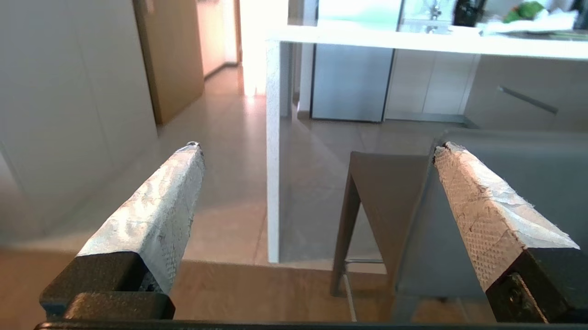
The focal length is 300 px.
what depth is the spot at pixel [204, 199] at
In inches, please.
59.7 in
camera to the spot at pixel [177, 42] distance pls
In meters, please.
2.491 m
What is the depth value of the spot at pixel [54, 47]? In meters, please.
1.246 m
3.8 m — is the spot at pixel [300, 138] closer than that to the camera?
yep
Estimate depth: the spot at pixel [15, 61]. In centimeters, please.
109.1 cm
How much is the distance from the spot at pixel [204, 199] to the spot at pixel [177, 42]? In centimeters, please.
164.2 cm
